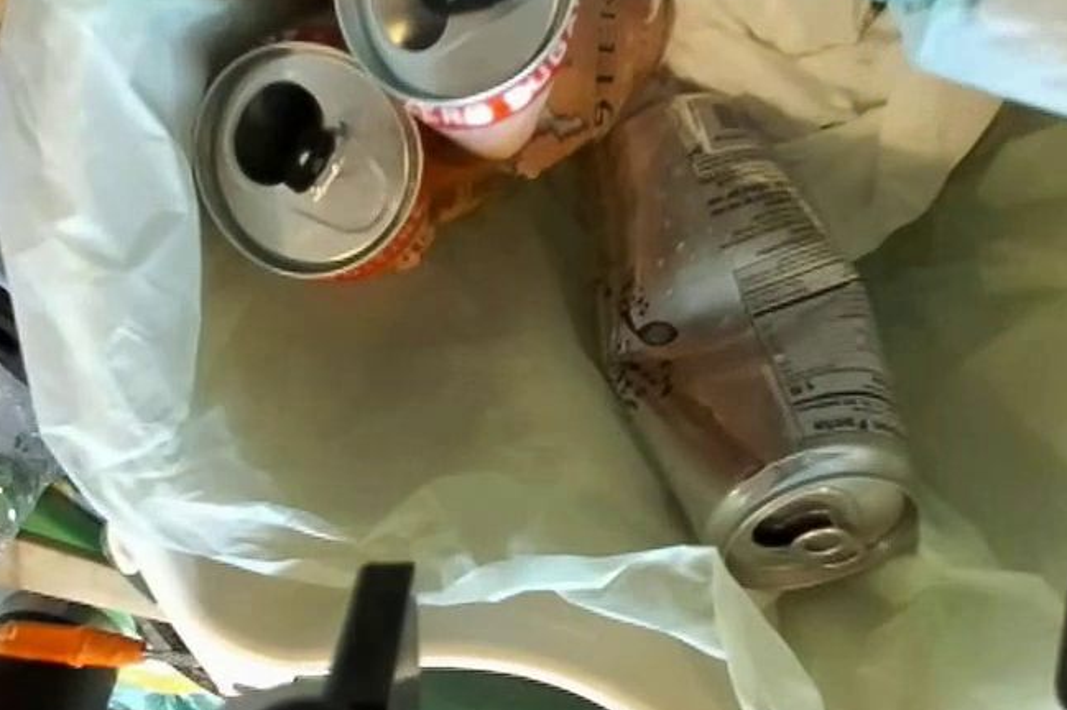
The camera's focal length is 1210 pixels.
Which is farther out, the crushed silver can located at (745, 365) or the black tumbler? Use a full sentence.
Of the crushed silver can located at (745, 365) and the black tumbler, the more distant from the viewpoint is the black tumbler.
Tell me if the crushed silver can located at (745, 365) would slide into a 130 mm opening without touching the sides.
yes
